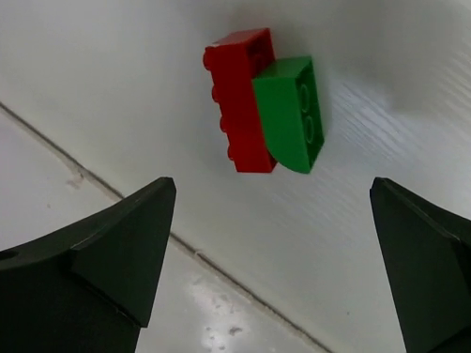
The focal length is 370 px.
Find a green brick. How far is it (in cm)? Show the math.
Pixel: (293, 114)
Edges: (280, 59), (297, 172)
Apparent size = sqrt((297 - 280)**2 + (172 - 59)**2) = 114 px
Real size ~ 5.3 cm
Distance = focal length * real size / apparent size = 370 * 5.3 / 114 = 17.2 cm
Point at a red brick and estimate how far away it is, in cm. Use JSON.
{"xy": [239, 99], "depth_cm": 16.4}
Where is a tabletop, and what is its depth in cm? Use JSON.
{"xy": [56, 156], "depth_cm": 26.4}
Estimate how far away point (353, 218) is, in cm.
21.1
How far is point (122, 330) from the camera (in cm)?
9.9
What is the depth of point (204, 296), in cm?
28.2
